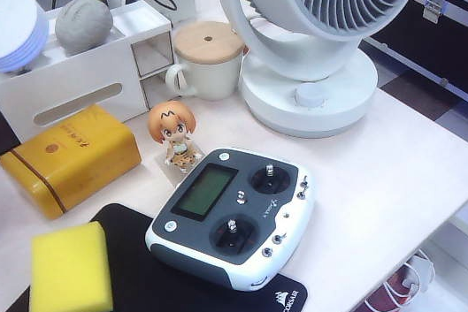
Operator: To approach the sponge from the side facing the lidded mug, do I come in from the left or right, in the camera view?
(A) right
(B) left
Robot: A
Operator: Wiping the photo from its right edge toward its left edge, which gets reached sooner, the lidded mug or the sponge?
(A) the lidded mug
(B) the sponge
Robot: A
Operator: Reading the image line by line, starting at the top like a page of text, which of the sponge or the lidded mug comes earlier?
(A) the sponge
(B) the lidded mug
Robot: B
